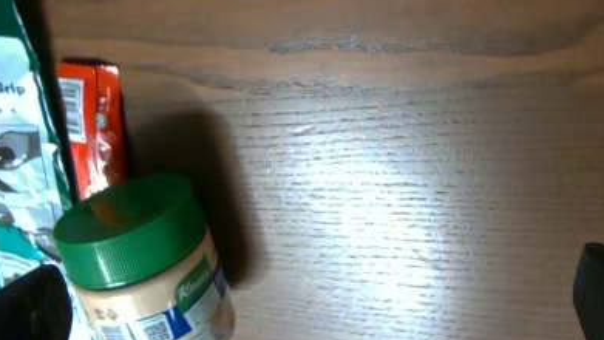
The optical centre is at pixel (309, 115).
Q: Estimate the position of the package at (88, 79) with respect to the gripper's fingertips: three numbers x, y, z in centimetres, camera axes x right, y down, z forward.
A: (-11.1, -5.3, 15.8)
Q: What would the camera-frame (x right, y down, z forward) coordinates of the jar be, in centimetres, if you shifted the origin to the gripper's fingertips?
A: (-7.4, 1.6, 11.7)
